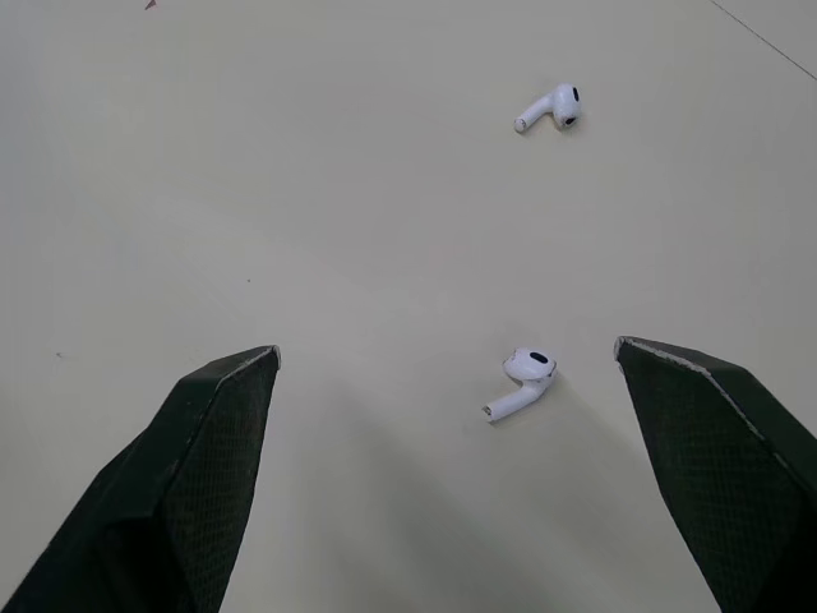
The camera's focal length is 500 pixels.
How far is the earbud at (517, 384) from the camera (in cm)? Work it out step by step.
Physical size ~ 2.9 cm
Endpoints: (490, 421), (543, 352)
Size in the image = sqrt((543 - 490)**2 + (421 - 352)**2) = 87 px
Distance = focal length * physical size / size in the image = 500 * 2.9 / 87 = 16.7 cm
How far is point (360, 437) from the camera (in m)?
0.15
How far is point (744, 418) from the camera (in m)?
0.07
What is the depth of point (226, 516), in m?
0.07
